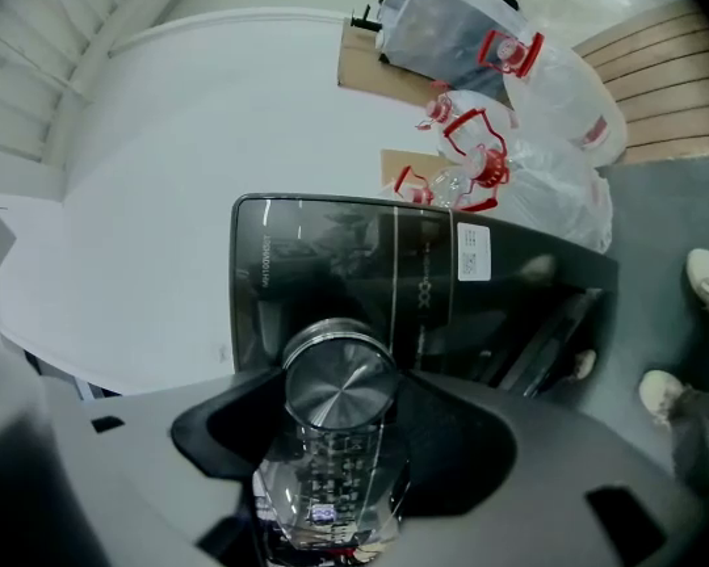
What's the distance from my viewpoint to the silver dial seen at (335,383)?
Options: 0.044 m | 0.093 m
0.093 m
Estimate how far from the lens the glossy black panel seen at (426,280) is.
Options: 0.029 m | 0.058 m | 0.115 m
0.115 m
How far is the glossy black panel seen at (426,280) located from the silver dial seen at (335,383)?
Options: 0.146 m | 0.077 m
0.077 m
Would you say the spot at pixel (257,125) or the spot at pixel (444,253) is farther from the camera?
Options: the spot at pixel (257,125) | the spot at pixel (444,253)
the spot at pixel (257,125)
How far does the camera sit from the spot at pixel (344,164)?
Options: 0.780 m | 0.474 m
0.780 m
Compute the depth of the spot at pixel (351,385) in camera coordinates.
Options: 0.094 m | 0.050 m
0.094 m
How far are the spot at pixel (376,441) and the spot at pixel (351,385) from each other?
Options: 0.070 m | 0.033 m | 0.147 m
0.070 m
